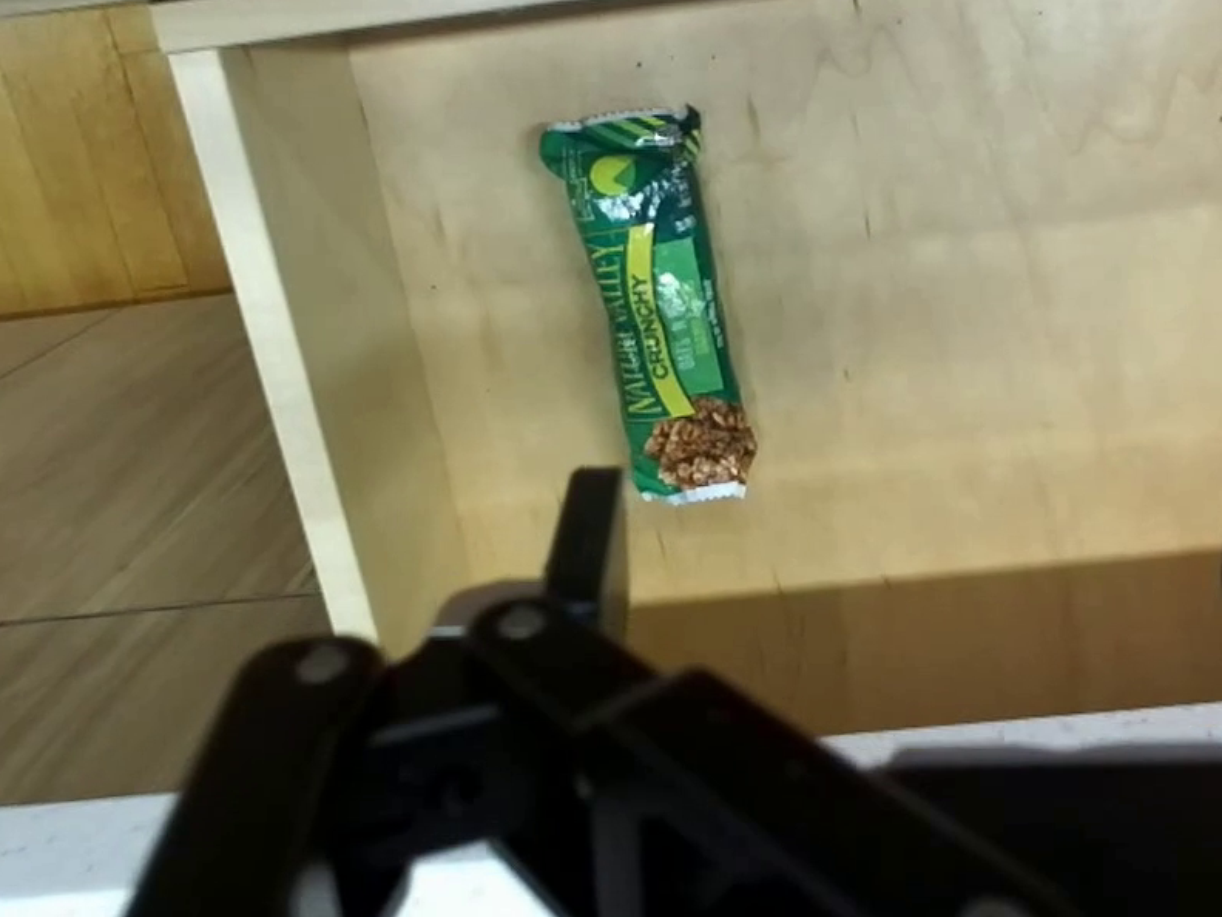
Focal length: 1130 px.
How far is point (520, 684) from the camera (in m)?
0.106
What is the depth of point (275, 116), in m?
0.306
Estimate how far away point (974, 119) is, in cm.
35.8
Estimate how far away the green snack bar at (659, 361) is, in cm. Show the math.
Actual size: about 12.6 cm
Edge pixels: (616, 114), (684, 502)
Size in the image = sqrt((684 - 616)^2 + (502 - 114)^2) = 394 px
Depth = focal length * actual size / size in the image = 1130 * 12.6 / 394 = 36.1 cm
